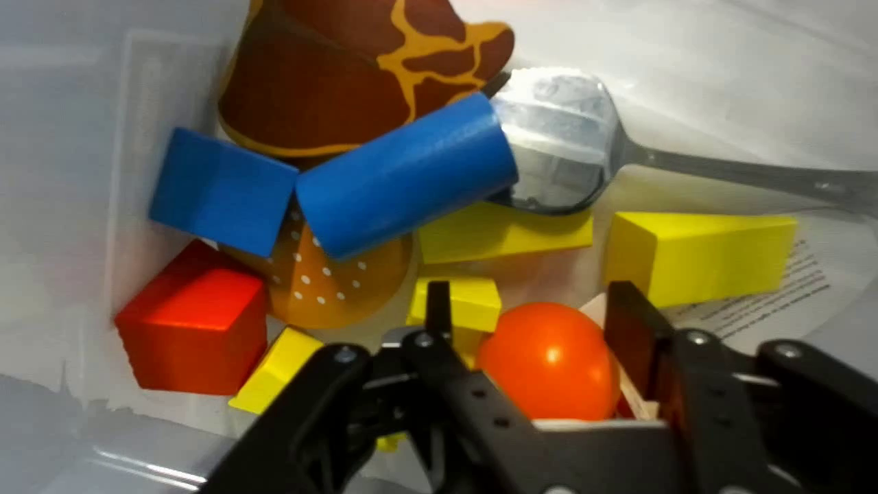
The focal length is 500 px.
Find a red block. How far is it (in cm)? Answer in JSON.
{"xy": [196, 322], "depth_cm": 15.0}
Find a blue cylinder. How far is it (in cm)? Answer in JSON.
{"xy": [408, 174], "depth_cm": 13.5}
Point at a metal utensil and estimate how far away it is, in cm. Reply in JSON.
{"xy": [558, 137], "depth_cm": 15.7}
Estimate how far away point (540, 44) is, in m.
0.17
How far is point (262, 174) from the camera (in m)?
0.15
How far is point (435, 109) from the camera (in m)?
0.15
